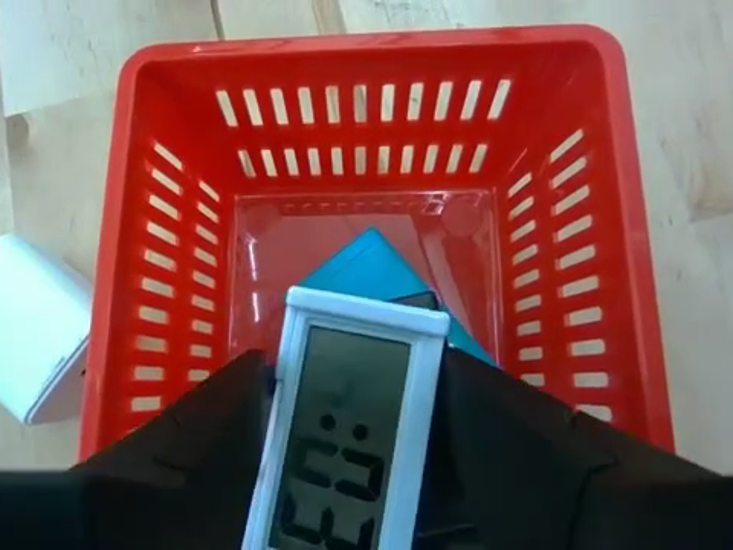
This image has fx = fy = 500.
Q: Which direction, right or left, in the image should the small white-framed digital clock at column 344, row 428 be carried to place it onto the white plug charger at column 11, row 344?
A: left
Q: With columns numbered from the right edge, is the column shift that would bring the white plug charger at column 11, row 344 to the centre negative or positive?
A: negative
